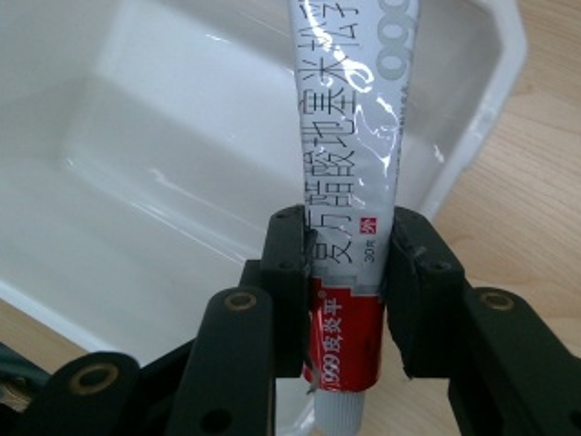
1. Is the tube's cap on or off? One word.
On
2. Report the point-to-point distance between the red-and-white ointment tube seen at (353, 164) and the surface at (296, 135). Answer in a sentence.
The segment joining the red-and-white ointment tube seen at (353, 164) and the surface at (296, 135) has a length of 17.8 cm.
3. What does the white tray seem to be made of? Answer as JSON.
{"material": "plastic"}
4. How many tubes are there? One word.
One
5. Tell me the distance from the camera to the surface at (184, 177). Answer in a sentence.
The depth of the surface at (184, 177) is 27.5 cm.
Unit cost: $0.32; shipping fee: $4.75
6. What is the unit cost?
The unit cost is $0.32.
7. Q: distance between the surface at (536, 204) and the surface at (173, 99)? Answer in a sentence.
Between the surface at (536, 204) and the surface at (173, 99), the distance is 24.4 cm.
